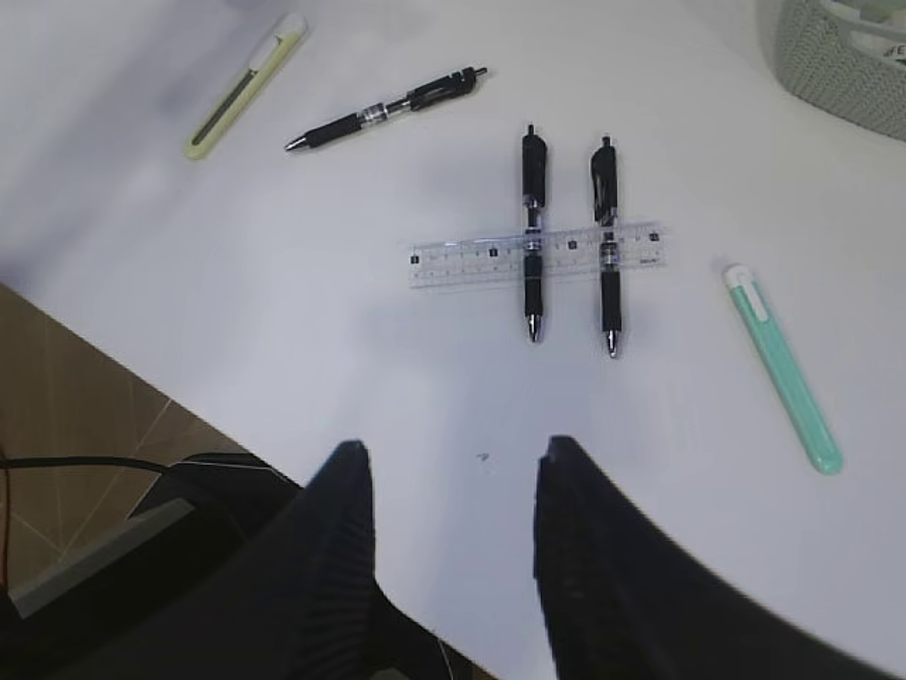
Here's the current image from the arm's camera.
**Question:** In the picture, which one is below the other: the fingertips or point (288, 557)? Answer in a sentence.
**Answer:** In the picture, point (288, 557) is below the fingertips.

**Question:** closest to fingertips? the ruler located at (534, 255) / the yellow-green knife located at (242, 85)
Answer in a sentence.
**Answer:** Comparing distances from the fingertips to the ruler located at (534, 255) and to the yellow-green knife located at (242, 85), the shorter one belongs to the ruler.

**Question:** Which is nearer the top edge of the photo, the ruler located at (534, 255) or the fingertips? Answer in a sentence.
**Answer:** The ruler located at (534, 255) is closer to the top edge than the fingertips.

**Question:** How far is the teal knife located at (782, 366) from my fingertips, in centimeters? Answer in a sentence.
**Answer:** The distance from the fingertips to the teal knife located at (782, 366) is 34.2 centimeters.

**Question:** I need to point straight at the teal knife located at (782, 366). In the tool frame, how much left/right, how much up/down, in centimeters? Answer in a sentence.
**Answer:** The alignment correction needed for the teal knife located at (782, 366) in the tool frame is 19.8 centimeters right and 12.3 centimeters down.

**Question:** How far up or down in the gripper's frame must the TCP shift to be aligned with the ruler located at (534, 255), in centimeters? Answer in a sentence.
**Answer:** The up/down move of the end effector in its own frame that lines it up with the ruler located at (534, 255) is 7.4 centimeters down.

